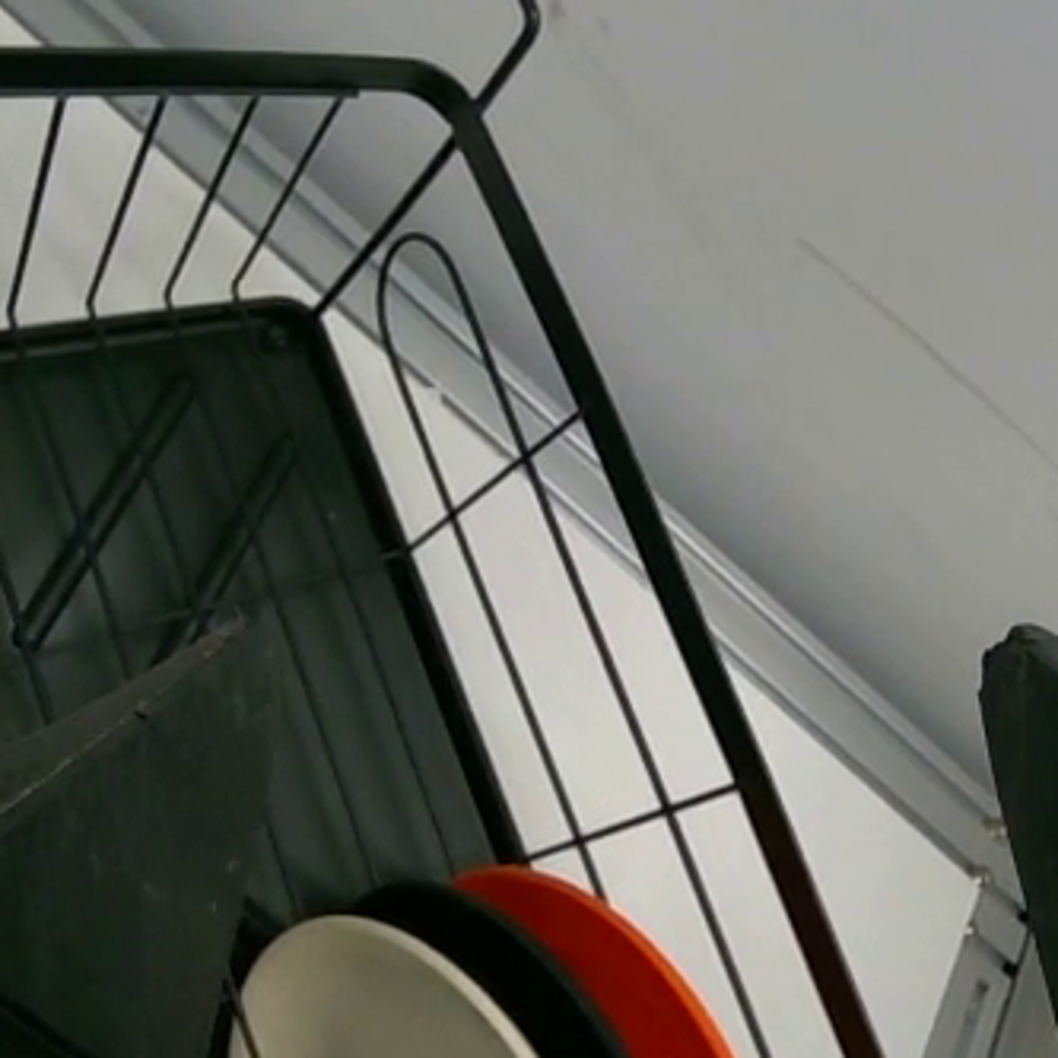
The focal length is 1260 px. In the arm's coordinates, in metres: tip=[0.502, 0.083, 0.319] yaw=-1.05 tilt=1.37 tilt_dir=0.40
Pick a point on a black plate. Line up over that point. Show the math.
Black plate: pixel (586, 1030)
Going straight down, the gripper lands at: (120, 945)
Offset right in the image ≈ 0.092 m
Offset up in the image ≈ -0.031 m
Image right, in the arm's axes = (cos(yaw), sin(yaw)) = (cos(-1.05), sin(-1.05)) = (0.498, -0.867)
Image up, in the arm's axes = (-sin(yaw), cos(yaw)) = (0.867, 0.498)
Move = offset right × image right + offset up × image up = 0.092 × (0.498, -0.867) + (-0.031) × (0.867, 0.498) = (0.019, -0.095) m
Goal = tip + move = (0.502, 0.083) + (0.019, -0.095) = (0.521, -0.012) m
Length of the move = √(0.019² + (-0.095)²) = 0.097 m
Lined up before moving (within 0.02 m)? 0.097 ≥ 0.02, so no
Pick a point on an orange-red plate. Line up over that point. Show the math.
Orange-red plate: pixel (678, 1011)
Going straight down, the gripper lands at: (120, 945)
Offset right in the image ≈ 0.118 m
Offset up in the image ≈ -0.025 m
Image right, in the arm's axes = (cos(yaw), sin(yaw)) = (cos(-1.05), sin(-1.05)) = (0.498, -0.867)
Image up, in the arm's axes = (-sin(yaw), cos(yaw)) = (0.867, 0.498)
Move = offset right × image right + offset up × image up = 0.118 × (0.498, -0.867) + (-0.025) × (0.867, 0.498) = (0.037, -0.115) m
Goal = tip + move = (0.502, 0.083) + (0.037, -0.115) = (0.539, -0.032) m
Length of the move = √(0.037² + (-0.115)²) = 0.121 m
Lined up before moving (within 0.02 m)? 0.121 ≥ 0.02, so no
